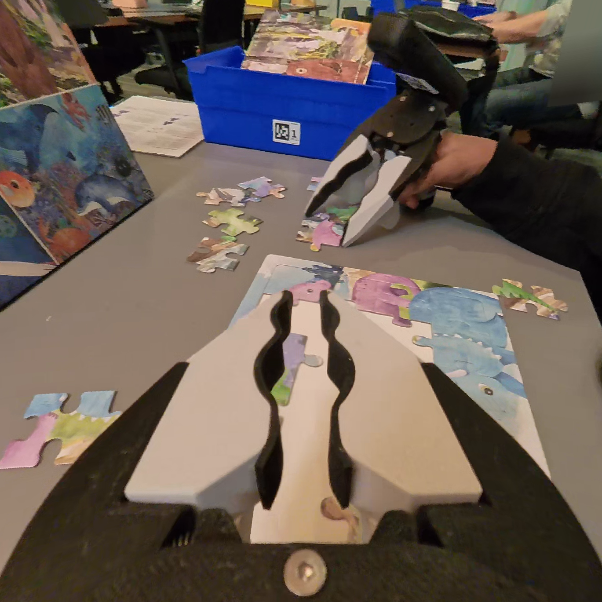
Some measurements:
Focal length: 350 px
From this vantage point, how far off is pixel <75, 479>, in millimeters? 65
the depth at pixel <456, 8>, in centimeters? 195.5
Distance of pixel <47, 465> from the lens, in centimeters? 18.2
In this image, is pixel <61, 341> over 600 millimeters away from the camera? no
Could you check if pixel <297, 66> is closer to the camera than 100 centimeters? yes
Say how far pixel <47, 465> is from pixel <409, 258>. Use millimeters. 325
